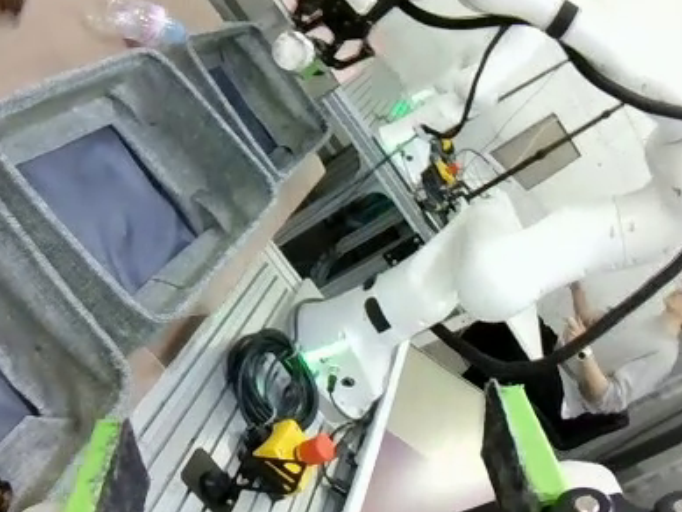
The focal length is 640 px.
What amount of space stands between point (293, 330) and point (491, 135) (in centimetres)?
246.5

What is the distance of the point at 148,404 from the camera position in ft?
2.340

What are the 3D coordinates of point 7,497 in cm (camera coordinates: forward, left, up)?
(34.4, 20.8, -15.4)

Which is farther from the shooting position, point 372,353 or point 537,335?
point 537,335

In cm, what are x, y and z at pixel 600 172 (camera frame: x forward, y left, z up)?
(352.9, -153.7, 48.4)

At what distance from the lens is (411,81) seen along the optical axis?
136.85 inches

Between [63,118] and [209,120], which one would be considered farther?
[209,120]

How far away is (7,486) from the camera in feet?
1.143

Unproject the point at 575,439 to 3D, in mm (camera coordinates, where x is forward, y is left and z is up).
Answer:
(2811, -1128, -866)

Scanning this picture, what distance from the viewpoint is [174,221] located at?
0.679 metres

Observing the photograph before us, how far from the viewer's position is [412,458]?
3.379 ft

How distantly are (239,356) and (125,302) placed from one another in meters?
0.458

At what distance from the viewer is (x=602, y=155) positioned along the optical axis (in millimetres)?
3486

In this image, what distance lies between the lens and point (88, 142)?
62.0 centimetres

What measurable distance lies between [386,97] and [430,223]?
680 millimetres

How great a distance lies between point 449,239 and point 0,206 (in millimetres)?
687

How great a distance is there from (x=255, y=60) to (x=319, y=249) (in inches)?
64.06

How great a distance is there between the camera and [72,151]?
59.2 cm

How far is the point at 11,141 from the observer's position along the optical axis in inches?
20.08

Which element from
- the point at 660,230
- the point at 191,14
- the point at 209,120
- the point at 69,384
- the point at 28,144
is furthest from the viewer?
the point at 191,14

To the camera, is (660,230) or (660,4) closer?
(660,230)

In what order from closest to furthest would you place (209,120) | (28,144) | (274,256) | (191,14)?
(28,144) → (209,120) → (191,14) → (274,256)

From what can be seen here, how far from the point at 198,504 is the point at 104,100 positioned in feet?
1.571
